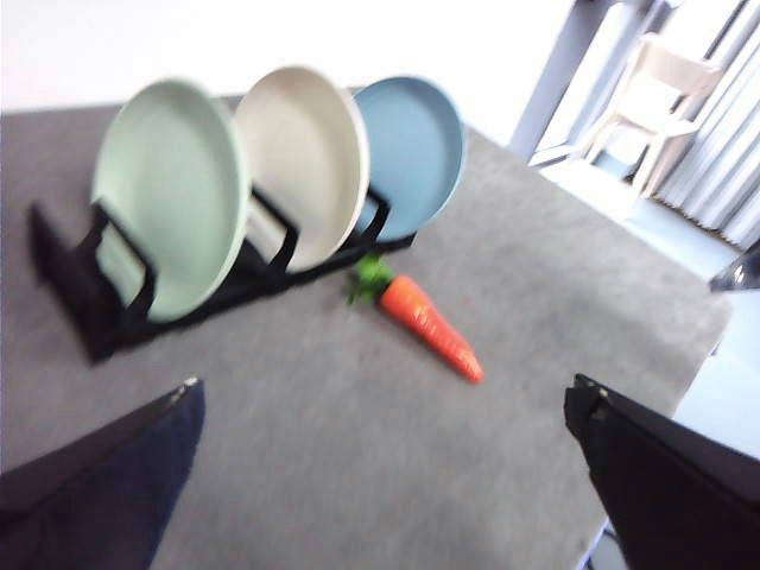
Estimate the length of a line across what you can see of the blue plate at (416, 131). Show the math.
Real size ≈ 18.2 cm
Opposite edges: (402, 77), (427, 221)
Apparent size = √((427 − 402)² + (221 − 77)²) = 146 px
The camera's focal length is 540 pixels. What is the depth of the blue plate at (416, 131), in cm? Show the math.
Depth = focal length × real size / apparent size = 540 × 18.2 / 146 = 67.3 cm
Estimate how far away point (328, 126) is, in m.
0.543
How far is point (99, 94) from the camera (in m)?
0.745
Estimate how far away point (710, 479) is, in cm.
8.4
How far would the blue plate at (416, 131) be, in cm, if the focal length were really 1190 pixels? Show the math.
Depth = focal length × real size / apparent size = 1190 × 18.2 / 146 = 148.3 cm
